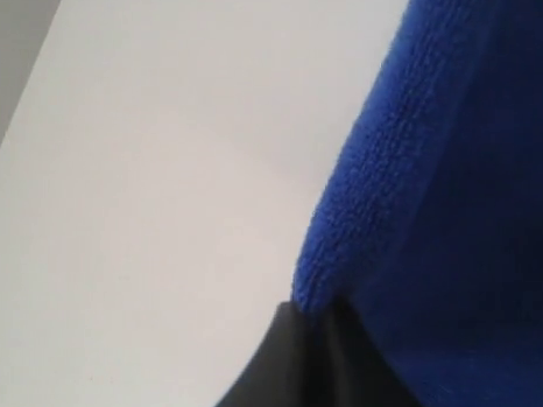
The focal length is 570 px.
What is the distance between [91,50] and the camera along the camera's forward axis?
349mm

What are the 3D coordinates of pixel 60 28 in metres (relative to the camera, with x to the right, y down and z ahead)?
(-0.135, -0.112, 0.378)

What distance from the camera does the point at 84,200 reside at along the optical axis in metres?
0.330

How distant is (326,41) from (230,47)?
0.177ft

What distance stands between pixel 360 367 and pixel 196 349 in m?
0.181

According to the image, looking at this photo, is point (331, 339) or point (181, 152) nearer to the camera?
point (331, 339)

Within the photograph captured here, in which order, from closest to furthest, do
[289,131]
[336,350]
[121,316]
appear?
[336,350]
[289,131]
[121,316]

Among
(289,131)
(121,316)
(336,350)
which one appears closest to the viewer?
(336,350)

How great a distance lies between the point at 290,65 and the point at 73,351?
18.7 centimetres

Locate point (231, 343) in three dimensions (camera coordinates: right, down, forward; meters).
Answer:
(-0.017, 0.059, 0.246)

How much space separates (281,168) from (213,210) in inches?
1.64

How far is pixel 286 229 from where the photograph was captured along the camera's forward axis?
238 millimetres

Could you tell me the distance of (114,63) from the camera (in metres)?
0.331

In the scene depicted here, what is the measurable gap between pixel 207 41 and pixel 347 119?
0.312 feet

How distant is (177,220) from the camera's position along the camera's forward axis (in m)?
0.281

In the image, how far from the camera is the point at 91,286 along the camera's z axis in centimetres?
31.2

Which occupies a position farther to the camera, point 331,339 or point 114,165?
point 114,165

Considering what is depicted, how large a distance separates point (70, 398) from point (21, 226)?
0.117 metres

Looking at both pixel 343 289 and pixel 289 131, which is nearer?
pixel 343 289

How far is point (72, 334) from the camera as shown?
315mm

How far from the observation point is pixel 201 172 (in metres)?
0.277

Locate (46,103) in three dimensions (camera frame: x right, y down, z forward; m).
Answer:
(-0.142, -0.064, 0.374)

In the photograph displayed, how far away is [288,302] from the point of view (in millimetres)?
115
